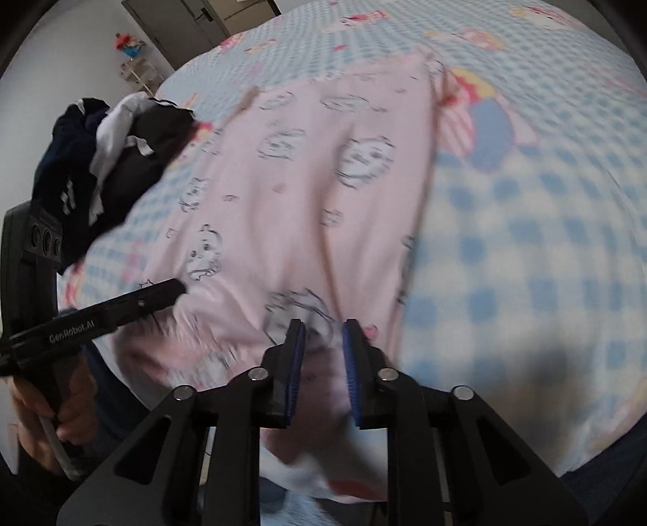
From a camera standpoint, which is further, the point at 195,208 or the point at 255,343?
the point at 195,208

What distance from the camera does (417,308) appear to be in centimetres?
10.3

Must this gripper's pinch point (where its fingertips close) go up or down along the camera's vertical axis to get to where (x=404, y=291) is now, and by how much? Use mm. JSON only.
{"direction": "up", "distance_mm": 25}

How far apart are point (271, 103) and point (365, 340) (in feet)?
0.869

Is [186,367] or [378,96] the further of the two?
[378,96]

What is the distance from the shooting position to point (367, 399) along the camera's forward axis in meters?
0.068

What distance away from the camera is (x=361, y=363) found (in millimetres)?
83

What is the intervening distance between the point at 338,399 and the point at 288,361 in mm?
35

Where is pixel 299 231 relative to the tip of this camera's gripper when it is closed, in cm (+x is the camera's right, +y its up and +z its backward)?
(-1.3, 5.5, -0.2)

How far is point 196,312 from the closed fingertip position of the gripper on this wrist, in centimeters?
8.1

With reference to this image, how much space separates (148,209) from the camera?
0.848 ft

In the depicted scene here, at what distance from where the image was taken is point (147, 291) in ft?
0.494

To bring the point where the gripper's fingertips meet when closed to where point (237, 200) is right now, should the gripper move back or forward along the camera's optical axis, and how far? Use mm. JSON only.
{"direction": "forward", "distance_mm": 37}

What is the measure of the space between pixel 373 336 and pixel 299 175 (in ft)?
0.354

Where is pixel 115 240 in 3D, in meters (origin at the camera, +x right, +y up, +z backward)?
(-0.282, 0.036, -0.254)

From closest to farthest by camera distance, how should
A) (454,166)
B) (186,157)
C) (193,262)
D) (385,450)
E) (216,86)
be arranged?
(385,450) < (454,166) < (193,262) < (186,157) < (216,86)

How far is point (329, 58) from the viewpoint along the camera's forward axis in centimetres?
29.8

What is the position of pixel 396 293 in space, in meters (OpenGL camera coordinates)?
(0.033, -0.012, -0.108)

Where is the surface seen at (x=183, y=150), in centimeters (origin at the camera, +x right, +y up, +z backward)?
(-21.2, 17.9, -31.3)

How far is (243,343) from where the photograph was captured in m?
0.126

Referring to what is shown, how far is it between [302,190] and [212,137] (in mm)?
212

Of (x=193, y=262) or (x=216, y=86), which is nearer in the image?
(x=193, y=262)

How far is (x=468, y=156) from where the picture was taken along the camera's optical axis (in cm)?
12.2

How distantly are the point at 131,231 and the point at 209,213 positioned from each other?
175 millimetres

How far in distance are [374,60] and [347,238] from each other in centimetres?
28.9

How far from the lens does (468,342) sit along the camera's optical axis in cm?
8.7

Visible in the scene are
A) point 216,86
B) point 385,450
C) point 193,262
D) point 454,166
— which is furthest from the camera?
point 216,86
